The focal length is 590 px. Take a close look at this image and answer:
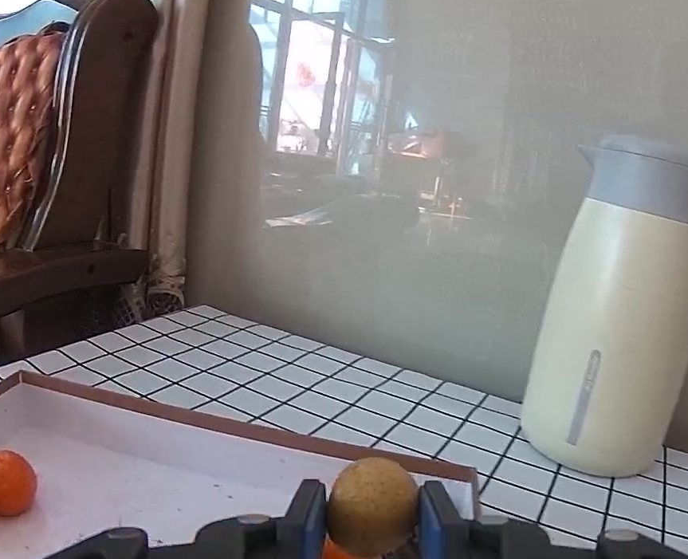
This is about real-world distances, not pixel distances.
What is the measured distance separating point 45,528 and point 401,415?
1.034ft

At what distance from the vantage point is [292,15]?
0.681m

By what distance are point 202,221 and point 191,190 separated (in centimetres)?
4.6

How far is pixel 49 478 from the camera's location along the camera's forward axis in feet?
1.110

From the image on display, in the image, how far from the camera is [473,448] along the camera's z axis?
46.5 cm

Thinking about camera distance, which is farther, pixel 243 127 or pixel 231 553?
pixel 243 127

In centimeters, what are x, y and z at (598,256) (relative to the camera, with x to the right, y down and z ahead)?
(19.2, -2.1, 42.5)

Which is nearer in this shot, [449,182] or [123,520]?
[123,520]

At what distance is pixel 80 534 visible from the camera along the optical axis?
11.61 inches

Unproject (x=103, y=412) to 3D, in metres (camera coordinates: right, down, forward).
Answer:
(-0.166, 0.087, 0.379)

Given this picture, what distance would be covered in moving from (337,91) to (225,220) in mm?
225

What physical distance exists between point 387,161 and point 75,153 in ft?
1.208

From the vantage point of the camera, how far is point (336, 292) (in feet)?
2.286

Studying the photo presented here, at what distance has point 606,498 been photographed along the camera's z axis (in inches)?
15.87

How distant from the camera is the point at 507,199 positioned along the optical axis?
587 mm

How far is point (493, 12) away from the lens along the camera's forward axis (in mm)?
567

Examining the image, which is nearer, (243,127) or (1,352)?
(1,352)

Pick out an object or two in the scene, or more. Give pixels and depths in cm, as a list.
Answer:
- cream jug (626, 323): 41.1 cm
- round brown fruit (372, 508): 12.8 cm
